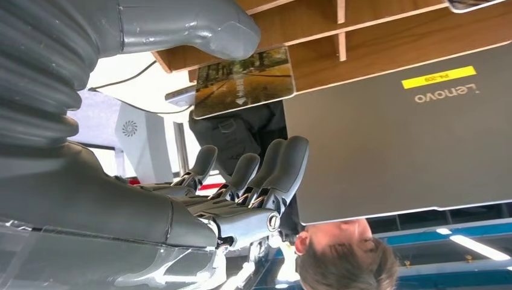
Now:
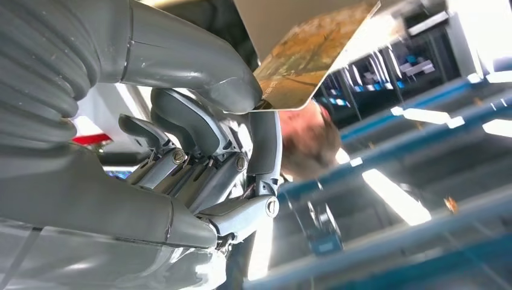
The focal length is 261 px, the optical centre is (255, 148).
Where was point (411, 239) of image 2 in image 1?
out of view
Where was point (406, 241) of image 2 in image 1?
out of view
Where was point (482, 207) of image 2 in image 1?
out of view
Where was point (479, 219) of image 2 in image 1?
out of view
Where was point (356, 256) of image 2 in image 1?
out of view
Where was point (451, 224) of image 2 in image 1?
out of view
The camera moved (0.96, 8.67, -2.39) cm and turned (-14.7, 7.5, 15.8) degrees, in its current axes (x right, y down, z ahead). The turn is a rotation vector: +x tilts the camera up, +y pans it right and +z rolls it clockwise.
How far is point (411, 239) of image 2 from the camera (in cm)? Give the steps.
Same point in image 1: out of view, so can't triangulate
Estimated depth ≈ 223.5 cm
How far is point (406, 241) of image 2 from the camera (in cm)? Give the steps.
Same point in image 1: out of view, so can't triangulate
Estimated depth ≈ 224.4 cm
